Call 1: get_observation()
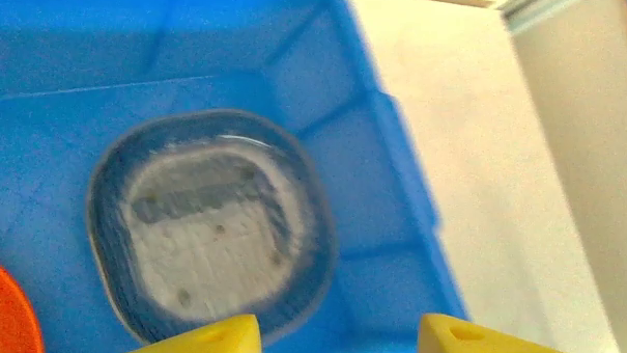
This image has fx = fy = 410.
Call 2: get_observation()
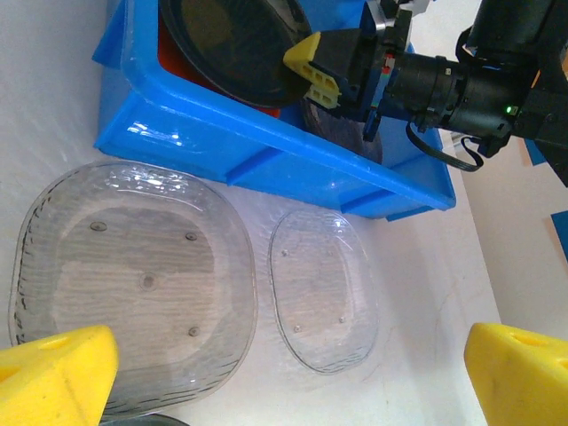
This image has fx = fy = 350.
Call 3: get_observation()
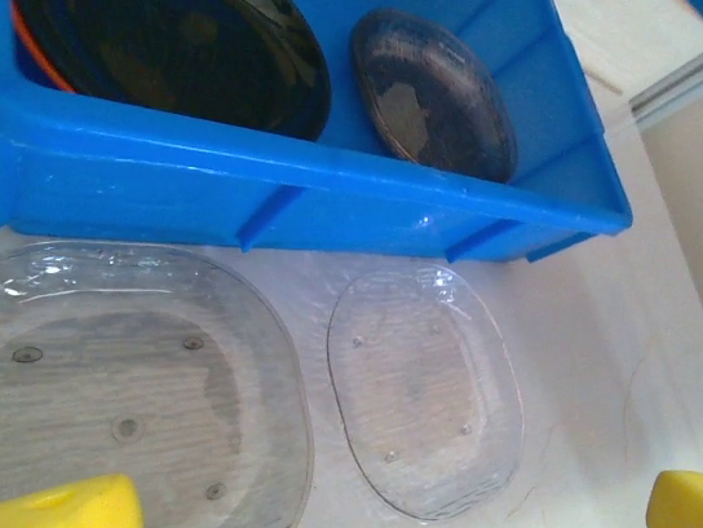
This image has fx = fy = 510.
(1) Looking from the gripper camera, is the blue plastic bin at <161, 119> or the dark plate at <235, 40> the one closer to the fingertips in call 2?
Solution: the blue plastic bin
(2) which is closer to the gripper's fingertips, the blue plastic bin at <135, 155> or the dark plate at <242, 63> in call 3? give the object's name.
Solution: the blue plastic bin
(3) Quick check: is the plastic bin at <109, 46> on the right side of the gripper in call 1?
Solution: no
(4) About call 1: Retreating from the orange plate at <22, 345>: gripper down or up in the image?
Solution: up
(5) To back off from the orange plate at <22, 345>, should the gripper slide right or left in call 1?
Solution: right
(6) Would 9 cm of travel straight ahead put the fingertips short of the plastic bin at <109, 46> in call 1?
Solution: yes
